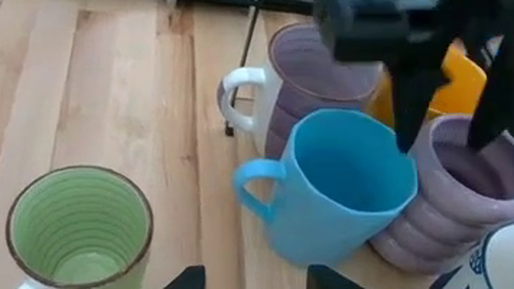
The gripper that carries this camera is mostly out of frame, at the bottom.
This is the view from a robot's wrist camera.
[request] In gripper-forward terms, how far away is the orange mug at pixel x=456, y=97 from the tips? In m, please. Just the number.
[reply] 0.297
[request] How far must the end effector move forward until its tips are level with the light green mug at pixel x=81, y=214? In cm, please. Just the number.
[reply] 21.5
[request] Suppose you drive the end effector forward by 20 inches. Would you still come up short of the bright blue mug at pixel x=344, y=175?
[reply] Nope.
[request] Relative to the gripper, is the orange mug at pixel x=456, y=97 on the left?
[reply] Nope.
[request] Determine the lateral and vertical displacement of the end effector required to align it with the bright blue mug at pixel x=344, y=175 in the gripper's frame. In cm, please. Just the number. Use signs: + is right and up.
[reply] [8.4, -4.9]
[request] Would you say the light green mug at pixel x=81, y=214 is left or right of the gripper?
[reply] left
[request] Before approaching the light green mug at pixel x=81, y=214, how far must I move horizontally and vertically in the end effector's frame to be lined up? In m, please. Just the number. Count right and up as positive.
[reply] [-0.108, -0.071]
